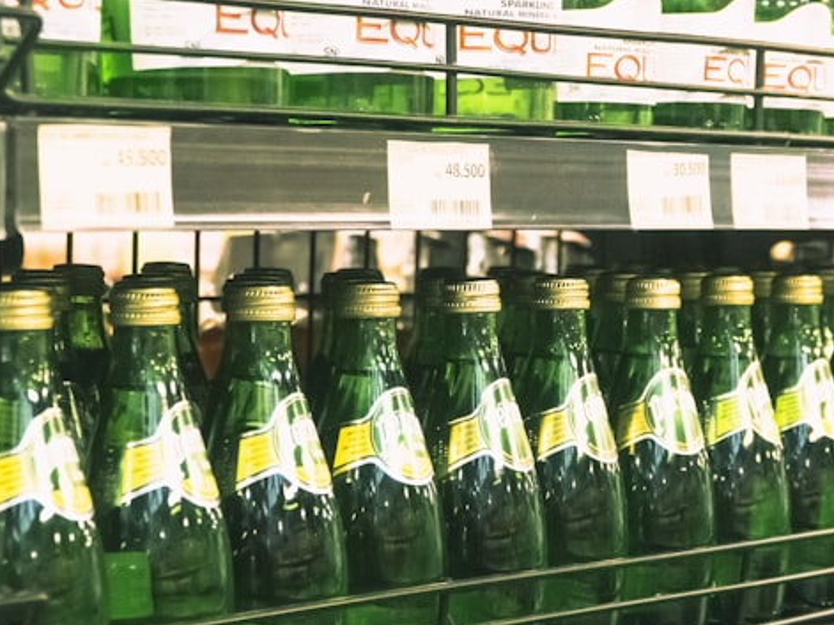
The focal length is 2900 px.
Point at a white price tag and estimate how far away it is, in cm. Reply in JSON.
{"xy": [105, 177], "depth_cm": 124.7}
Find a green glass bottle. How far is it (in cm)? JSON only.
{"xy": [27, 509], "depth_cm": 130.1}
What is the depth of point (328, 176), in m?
1.33
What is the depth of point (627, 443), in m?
1.62
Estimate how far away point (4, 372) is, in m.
1.31
